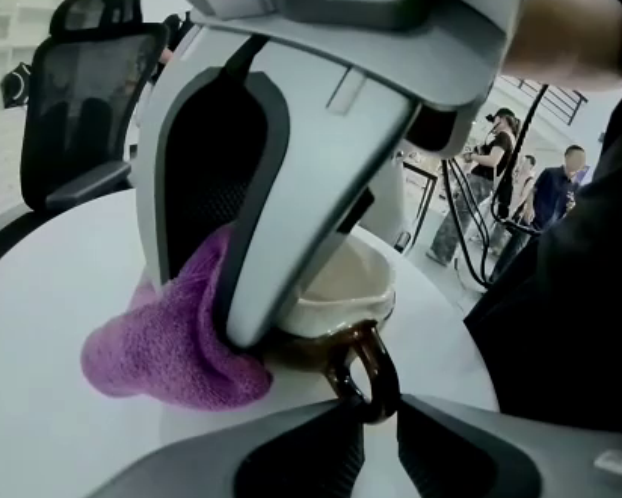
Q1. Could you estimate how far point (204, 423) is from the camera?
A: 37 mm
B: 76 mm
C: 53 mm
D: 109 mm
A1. D: 109 mm

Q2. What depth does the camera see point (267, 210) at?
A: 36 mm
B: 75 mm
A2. B: 75 mm

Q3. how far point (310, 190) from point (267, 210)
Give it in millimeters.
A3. 15 mm

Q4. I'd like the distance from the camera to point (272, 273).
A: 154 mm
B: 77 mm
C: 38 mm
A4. B: 77 mm

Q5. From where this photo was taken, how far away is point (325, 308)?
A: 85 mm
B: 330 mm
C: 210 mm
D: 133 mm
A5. A: 85 mm

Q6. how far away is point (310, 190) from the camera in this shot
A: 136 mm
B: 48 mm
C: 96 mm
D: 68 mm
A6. D: 68 mm

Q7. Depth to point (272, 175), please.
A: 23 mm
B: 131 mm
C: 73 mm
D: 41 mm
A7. C: 73 mm

